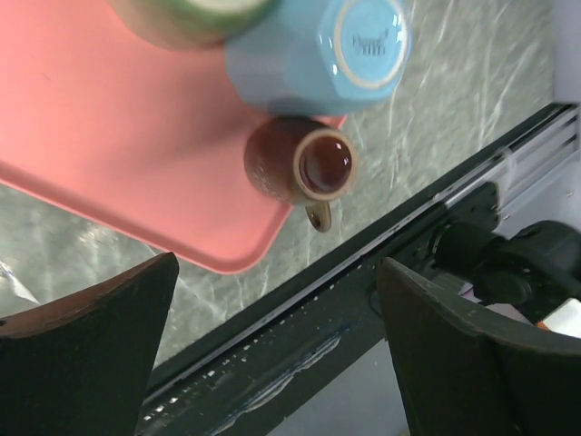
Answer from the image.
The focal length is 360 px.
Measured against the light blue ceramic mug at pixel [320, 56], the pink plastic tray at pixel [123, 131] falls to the left in the image.
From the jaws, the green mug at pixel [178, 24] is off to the left as seen in the photo.
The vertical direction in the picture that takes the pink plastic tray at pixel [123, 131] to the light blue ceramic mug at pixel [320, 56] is up.
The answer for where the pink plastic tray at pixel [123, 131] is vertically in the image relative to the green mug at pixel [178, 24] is down.
